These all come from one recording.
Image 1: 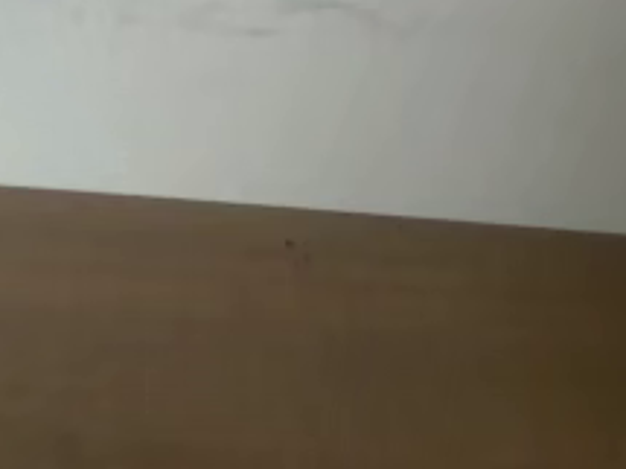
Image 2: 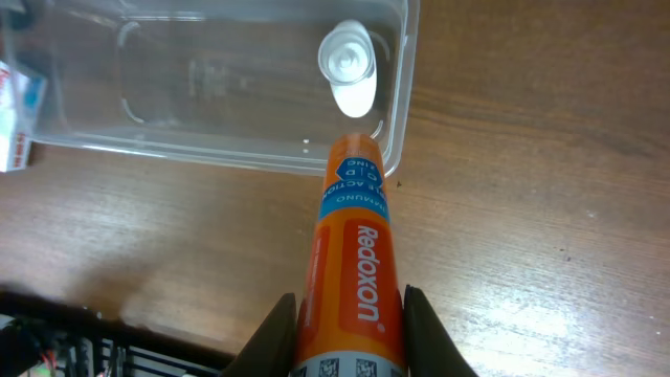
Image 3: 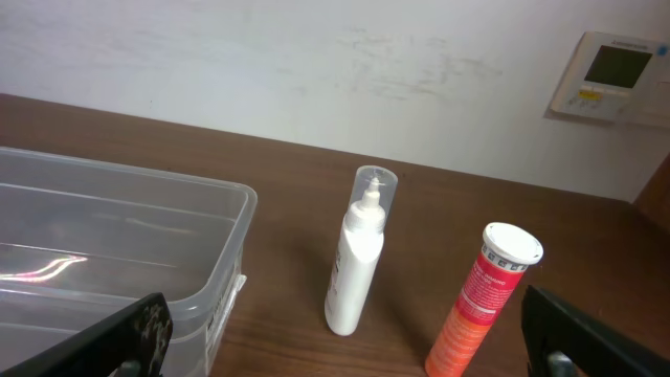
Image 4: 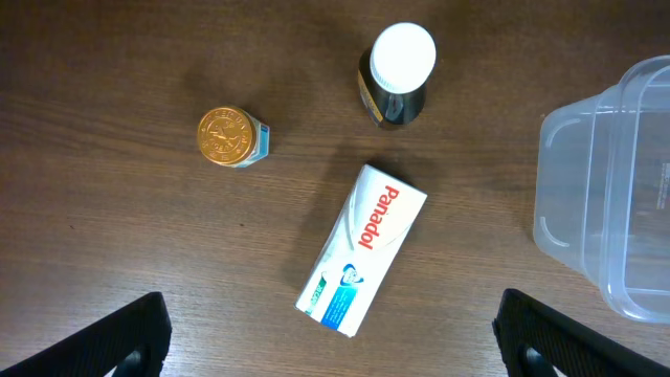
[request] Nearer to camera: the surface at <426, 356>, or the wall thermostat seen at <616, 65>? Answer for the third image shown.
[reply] surface at <426, 356>
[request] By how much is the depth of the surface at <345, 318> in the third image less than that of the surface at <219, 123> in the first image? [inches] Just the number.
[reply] 13.1
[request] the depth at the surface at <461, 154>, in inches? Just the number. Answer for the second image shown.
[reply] 12.6
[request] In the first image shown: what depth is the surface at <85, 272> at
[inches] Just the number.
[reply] 20.2
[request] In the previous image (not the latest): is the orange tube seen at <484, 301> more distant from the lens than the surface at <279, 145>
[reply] no
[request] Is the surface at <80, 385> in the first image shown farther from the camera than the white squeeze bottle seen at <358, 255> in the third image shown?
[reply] yes
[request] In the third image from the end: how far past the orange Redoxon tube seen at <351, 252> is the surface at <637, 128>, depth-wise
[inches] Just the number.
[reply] 8.0
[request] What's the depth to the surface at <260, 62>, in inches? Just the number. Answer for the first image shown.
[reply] 23.4
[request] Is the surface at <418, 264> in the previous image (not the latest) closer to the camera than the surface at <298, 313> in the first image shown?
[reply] yes
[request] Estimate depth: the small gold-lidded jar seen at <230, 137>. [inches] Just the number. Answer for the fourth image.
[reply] 8.9
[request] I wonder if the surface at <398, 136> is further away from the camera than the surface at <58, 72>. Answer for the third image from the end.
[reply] no
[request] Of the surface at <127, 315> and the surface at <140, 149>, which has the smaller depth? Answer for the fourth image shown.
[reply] surface at <127, 315>
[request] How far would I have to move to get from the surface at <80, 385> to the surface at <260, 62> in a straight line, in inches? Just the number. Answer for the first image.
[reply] 10.2
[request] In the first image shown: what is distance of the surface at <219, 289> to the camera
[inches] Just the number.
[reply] 20.5
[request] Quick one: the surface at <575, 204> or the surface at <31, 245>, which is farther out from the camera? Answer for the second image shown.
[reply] surface at <31, 245>
